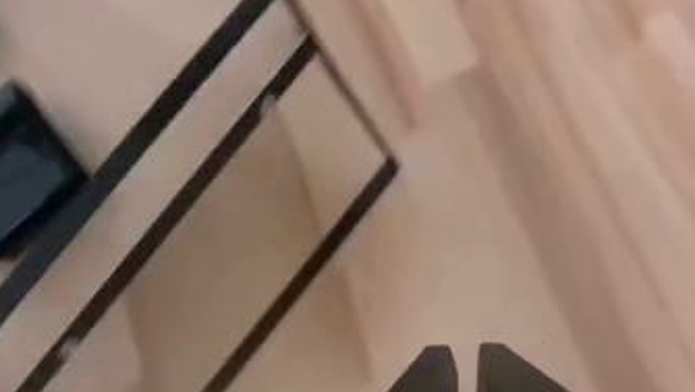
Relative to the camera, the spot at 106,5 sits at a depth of 0.336 m.
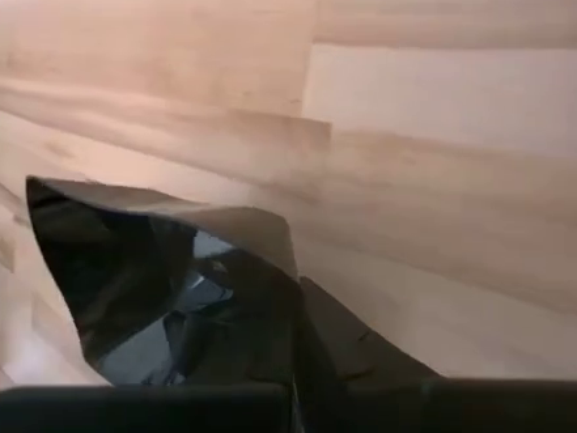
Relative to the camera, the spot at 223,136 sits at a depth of 0.159 m.
